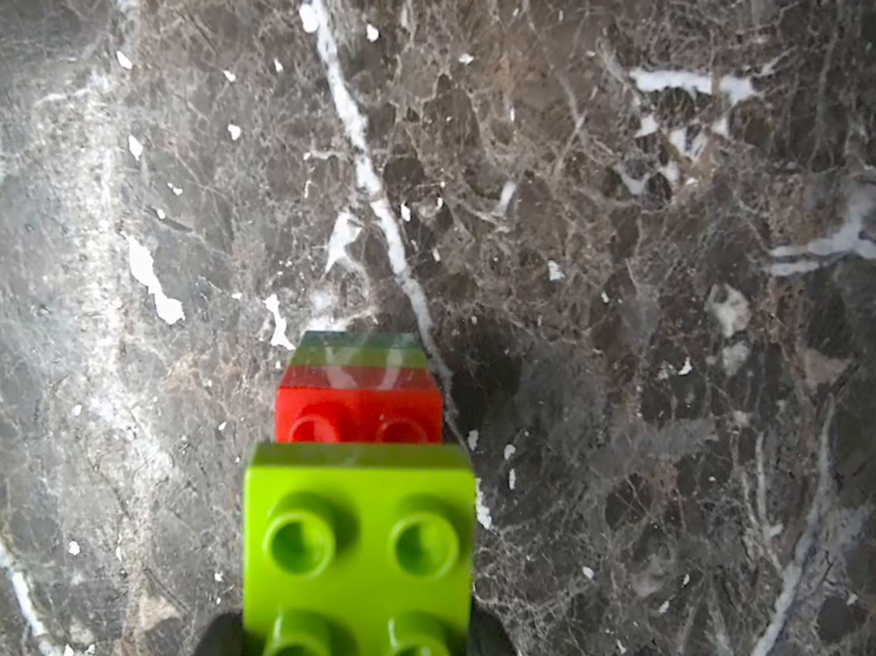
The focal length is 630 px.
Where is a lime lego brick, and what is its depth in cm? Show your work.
Location: (358, 517)
Endpoints: (246, 632), (465, 635)
Span in pixels = sqrt((465 - 246)^2 + (635 - 632)^2) = 219 px
True span ≈ 2.9 cm
Depth = focal length * true span / span in pixels = 630 * 2.9 / 219 = 8.3 cm
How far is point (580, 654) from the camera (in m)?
0.225
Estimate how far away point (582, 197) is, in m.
0.206
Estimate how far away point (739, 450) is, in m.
0.214
